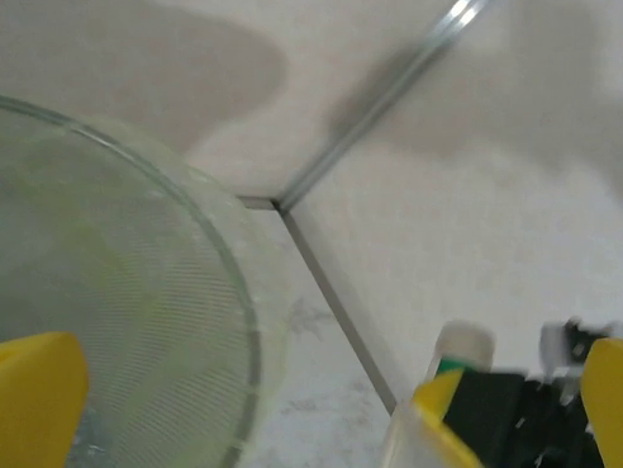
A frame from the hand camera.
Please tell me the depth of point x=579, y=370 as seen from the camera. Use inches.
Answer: 12 in.
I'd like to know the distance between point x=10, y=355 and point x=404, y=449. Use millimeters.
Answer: That's roughly 305 mm.
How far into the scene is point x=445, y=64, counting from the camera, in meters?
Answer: 0.78 m.
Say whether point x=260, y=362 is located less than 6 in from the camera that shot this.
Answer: No
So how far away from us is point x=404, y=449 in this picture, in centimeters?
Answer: I'd say 34 cm.
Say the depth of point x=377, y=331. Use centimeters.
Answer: Its depth is about 87 cm.
